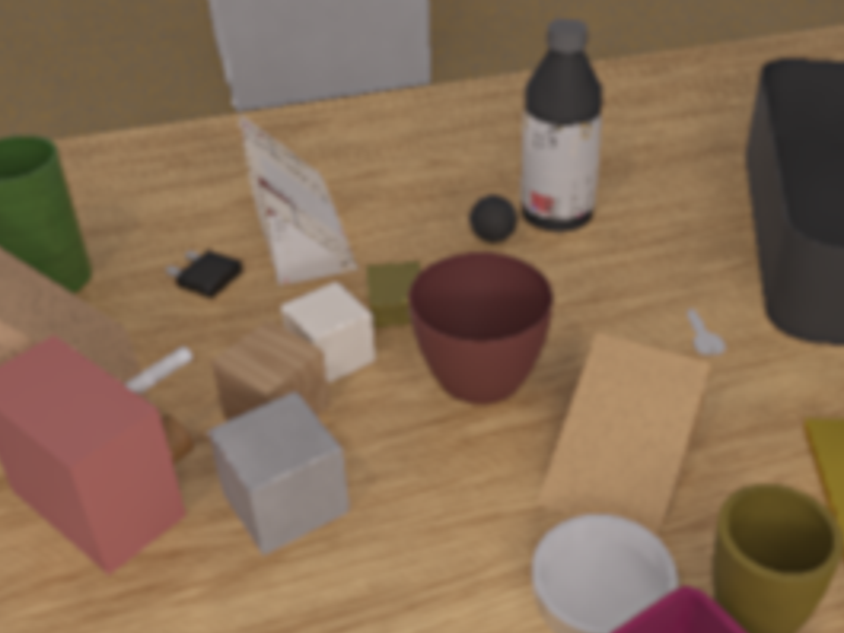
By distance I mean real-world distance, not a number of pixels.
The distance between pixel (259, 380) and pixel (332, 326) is 69 mm.
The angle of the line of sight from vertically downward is 50 deg.
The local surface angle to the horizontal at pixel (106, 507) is 90 deg.
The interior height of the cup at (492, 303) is 67 mm.
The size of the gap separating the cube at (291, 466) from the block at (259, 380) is 14 mm.
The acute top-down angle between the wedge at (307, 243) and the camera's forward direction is 14 deg.
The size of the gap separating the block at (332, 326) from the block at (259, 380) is 8 mm.
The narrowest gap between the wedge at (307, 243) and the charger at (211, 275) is 23 mm.
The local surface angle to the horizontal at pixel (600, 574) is 0 deg.
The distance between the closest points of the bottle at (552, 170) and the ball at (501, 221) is 16 mm.
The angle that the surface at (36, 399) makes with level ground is 0 deg.
